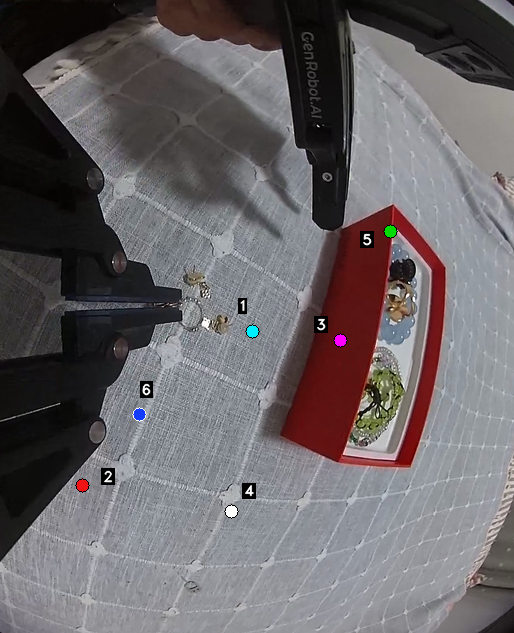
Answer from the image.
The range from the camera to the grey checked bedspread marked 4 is 15 cm.
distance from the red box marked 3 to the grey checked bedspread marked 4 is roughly 14 cm
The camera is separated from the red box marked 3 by 17 cm.
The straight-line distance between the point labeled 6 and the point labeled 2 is 6 cm.
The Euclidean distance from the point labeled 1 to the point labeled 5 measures 12 cm.
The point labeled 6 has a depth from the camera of 13 cm.
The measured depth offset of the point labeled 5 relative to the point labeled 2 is 6 cm.
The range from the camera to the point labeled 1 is 17 cm.
